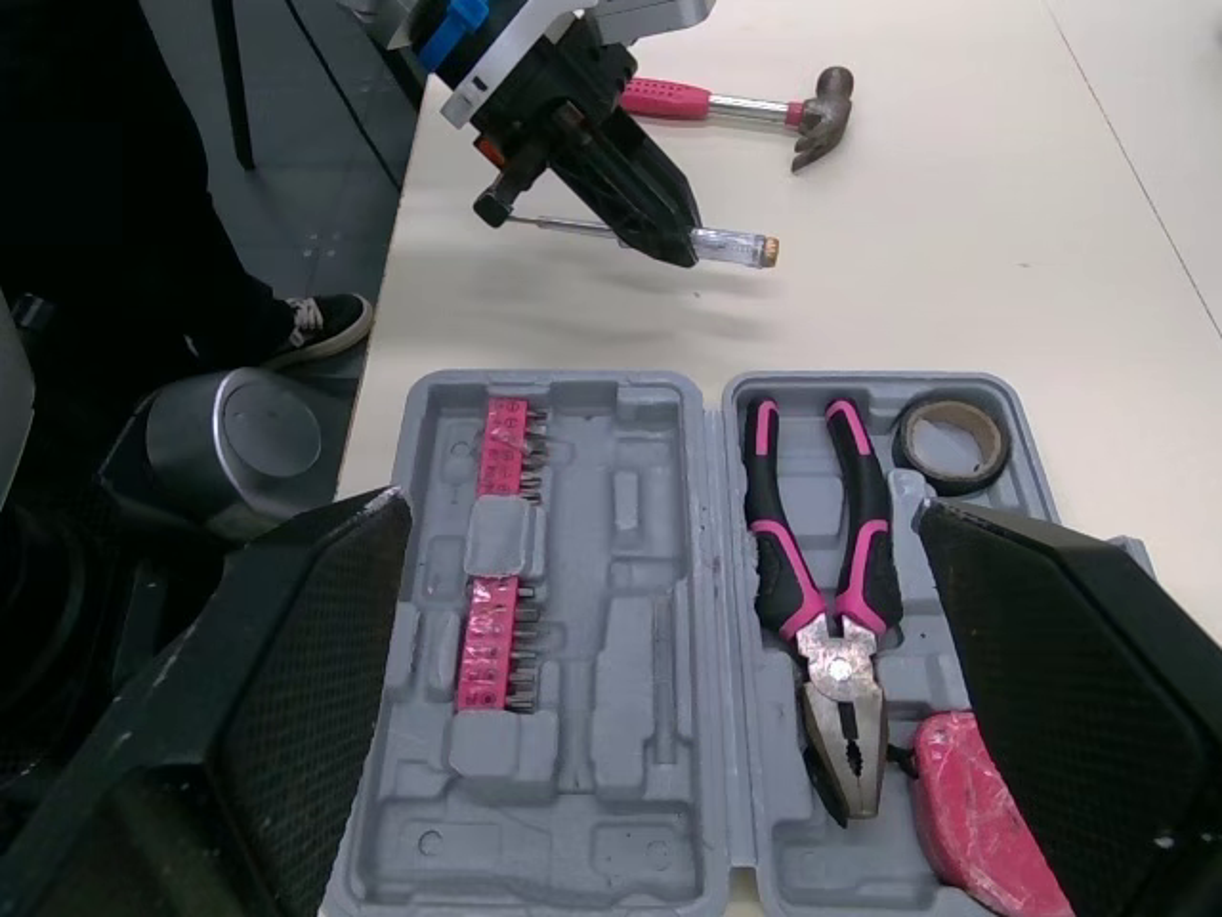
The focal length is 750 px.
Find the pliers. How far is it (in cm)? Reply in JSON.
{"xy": [833, 639], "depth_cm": 25.6}
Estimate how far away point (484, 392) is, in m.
0.318
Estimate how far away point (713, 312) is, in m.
0.351
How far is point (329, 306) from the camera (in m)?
1.210
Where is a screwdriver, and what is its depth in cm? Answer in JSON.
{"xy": [749, 249], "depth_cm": 32.0}
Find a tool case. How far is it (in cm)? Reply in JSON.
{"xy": [652, 774], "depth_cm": 23.9}
